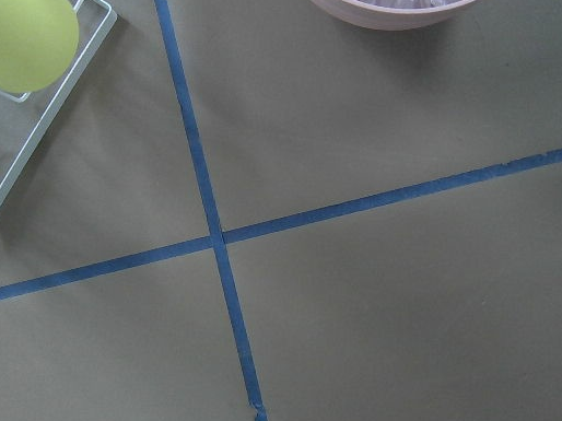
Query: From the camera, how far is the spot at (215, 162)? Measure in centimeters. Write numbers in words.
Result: forty centimetres
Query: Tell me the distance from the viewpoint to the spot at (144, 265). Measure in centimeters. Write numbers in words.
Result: thirty-nine centimetres
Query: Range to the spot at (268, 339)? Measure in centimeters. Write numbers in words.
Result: thirty-nine centimetres
